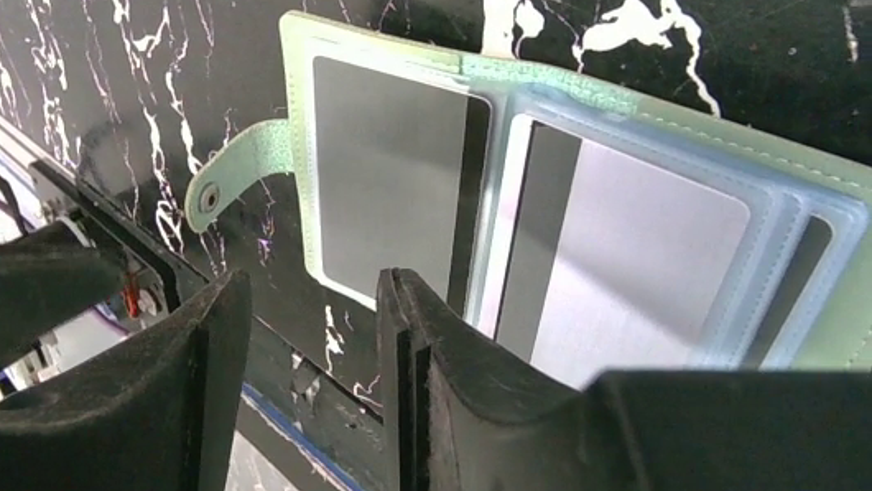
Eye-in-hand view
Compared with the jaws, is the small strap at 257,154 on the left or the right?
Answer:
left
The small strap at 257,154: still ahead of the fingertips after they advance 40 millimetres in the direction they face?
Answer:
Yes.
